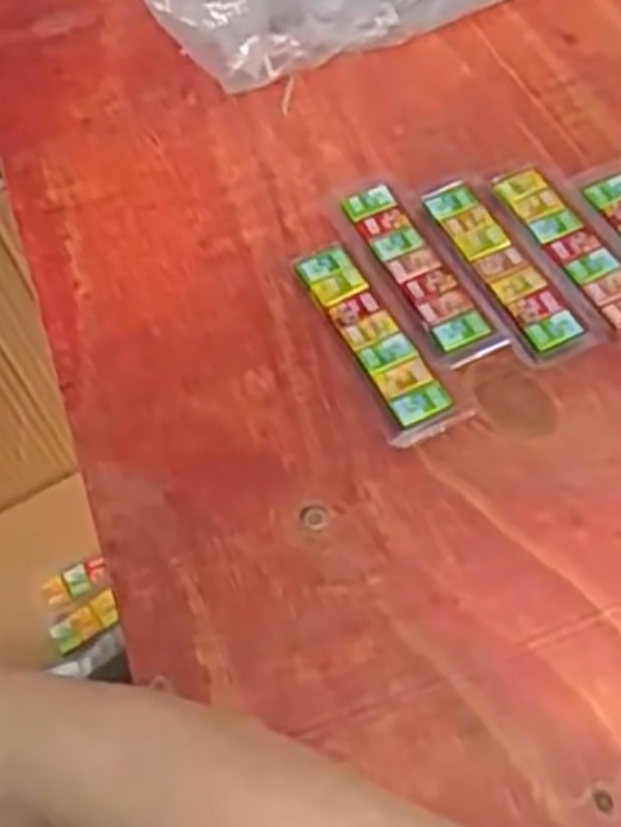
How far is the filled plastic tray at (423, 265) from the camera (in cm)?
53.3
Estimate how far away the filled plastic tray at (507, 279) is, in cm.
53.1
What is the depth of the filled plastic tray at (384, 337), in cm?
50.9
